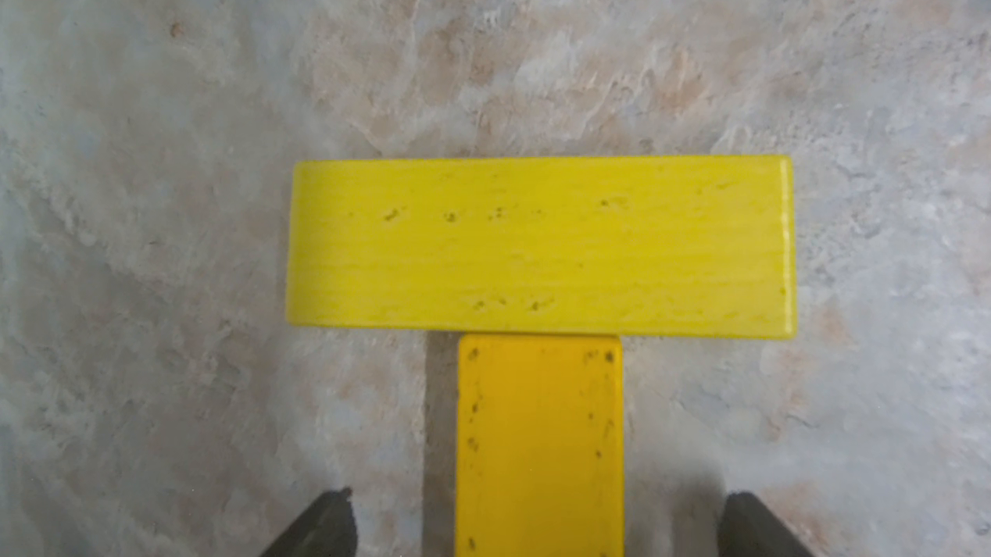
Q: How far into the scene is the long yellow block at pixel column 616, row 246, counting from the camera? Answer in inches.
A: 3.4 in
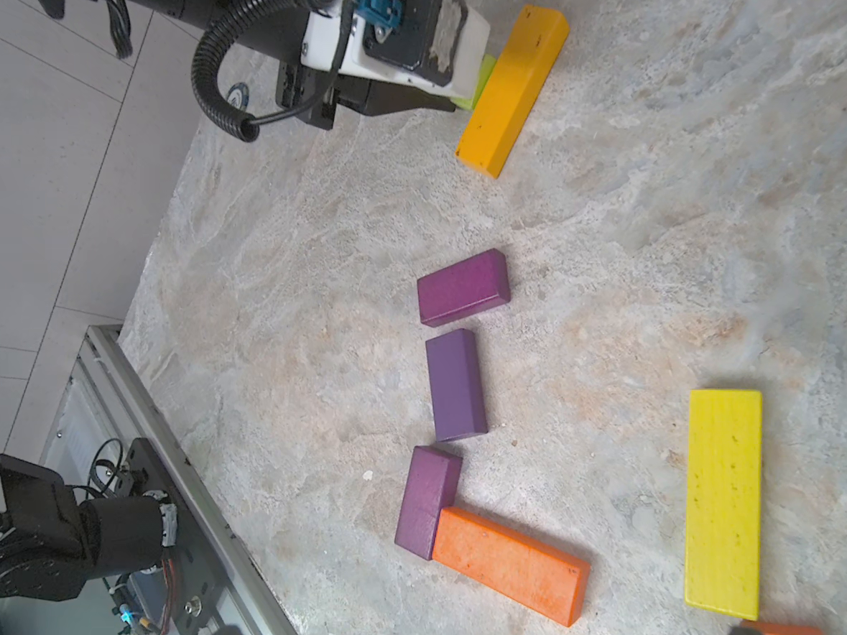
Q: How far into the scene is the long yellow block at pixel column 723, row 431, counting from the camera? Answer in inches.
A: 8.5 in
